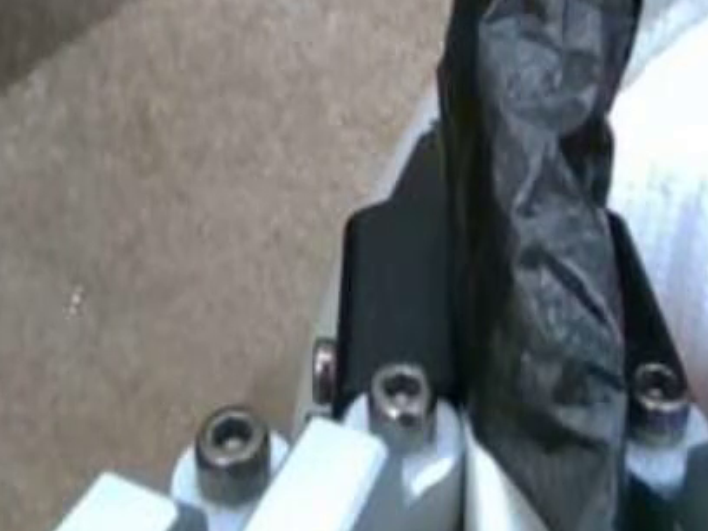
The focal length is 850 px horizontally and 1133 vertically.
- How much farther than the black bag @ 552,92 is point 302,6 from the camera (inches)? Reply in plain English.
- Point 302,6 is 17.9 in farther back.
